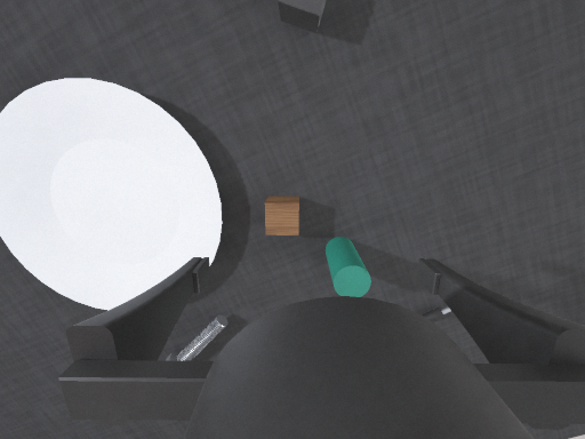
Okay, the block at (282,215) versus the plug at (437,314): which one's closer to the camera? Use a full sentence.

Depth-wise, of the block at (282,215) and the plug at (437,314), the nearer is the block.

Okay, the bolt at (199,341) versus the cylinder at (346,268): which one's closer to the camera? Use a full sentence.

Depth-wise, of the bolt at (199,341) and the cylinder at (346,268), the nearer is the cylinder.

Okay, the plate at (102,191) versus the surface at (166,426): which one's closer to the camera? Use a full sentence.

Depth-wise, of the plate at (102,191) and the surface at (166,426), the nearer is the plate at (102,191).

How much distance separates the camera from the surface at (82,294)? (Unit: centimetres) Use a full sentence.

The camera is separated from the surface at (82,294) by 28.9 cm.

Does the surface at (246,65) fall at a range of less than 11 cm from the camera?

no

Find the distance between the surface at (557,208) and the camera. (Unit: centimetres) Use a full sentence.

The z-distance from the camera to the surface at (557,208) is 26.9 cm.

